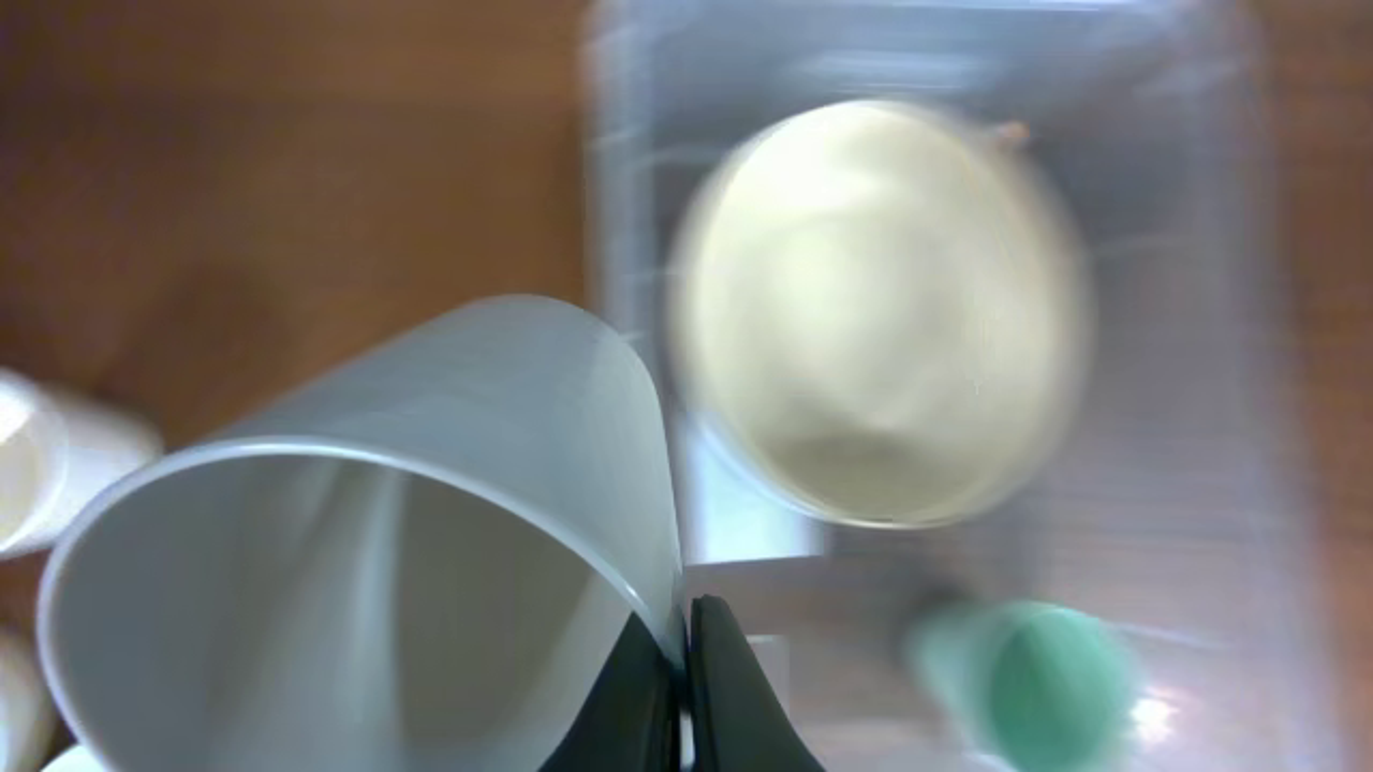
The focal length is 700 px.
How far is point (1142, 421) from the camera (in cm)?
41.7
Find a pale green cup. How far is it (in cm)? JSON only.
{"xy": [1022, 665], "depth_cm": 32.0}
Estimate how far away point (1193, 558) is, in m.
0.410
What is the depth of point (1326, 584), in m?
0.416
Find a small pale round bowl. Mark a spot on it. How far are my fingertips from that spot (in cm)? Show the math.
Where the fingertips would meet: at (681, 635), depth ~ 9.5 cm
Small pale round bowl: at (880, 301), depth ~ 38.5 cm
Ahead = object depth - fingertip depth = 38.5 - 9.5 = 29.0 cm
Right of the fingertips ~ 10.7 cm
Down from the fingertips ~ -8.2 cm
Total distance = sqrt(ahead**2 + right**2 + down**2) = sqrt(29.0**2 + 10.7**2 + (-8.2)**2) = 32.0 cm
